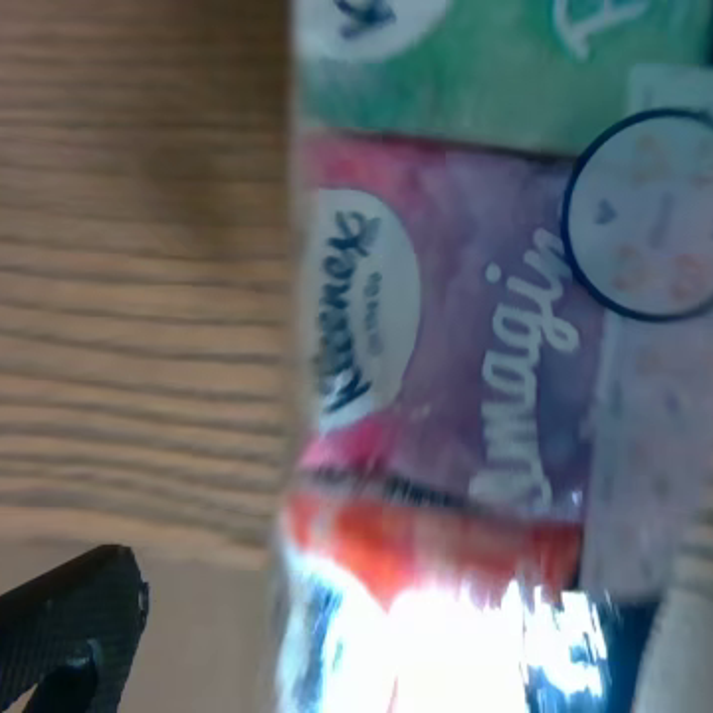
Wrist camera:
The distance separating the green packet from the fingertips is 3 in.
